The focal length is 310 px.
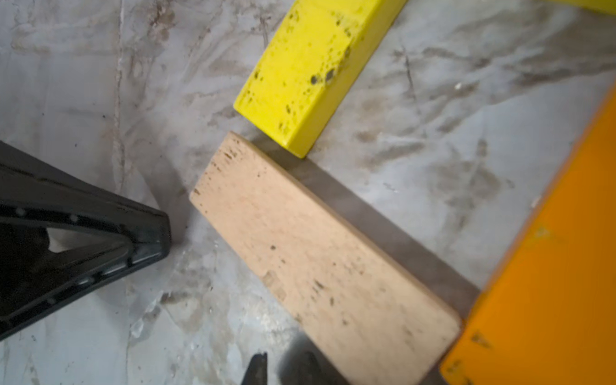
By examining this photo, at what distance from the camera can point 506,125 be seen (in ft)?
0.289

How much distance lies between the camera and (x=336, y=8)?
0.099m

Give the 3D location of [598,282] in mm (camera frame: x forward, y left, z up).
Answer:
(65, -56, -16)

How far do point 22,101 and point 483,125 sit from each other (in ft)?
0.975

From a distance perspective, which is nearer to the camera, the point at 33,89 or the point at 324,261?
the point at 324,261

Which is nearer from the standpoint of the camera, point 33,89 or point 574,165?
point 574,165

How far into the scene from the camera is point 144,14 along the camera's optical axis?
0.549 feet

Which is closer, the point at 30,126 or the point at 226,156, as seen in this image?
the point at 226,156

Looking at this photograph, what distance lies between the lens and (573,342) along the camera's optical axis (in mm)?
64

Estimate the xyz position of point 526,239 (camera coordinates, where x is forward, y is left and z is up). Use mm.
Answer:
(71, -47, -10)

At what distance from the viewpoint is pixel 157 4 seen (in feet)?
0.537

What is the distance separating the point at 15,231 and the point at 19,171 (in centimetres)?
2.7

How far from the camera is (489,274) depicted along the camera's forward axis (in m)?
0.084

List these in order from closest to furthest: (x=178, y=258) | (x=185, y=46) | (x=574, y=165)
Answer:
(x=574, y=165)
(x=178, y=258)
(x=185, y=46)

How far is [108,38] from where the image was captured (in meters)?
0.179

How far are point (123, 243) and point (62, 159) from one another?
105mm

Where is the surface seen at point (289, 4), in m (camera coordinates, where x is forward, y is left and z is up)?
(0.126, 0.008, 0.071)

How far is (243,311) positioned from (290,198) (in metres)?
0.045

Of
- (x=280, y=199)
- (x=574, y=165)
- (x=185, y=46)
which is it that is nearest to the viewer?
(x=574, y=165)

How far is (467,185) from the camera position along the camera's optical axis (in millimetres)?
89

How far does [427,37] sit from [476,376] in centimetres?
8.8

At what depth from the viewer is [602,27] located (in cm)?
8.4

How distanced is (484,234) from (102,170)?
177mm
